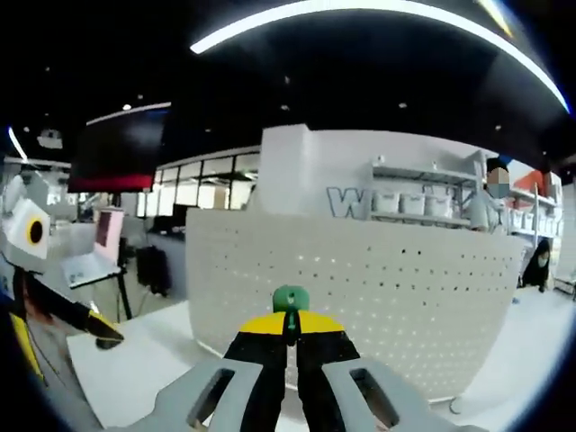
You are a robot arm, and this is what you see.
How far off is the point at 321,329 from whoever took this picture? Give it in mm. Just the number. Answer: 82
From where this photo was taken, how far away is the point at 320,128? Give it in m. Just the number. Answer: 2.735
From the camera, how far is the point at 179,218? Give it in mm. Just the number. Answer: 2550
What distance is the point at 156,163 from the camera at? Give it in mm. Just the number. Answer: 506
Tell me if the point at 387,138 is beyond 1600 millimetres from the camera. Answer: yep
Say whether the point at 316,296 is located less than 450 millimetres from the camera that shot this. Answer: yep
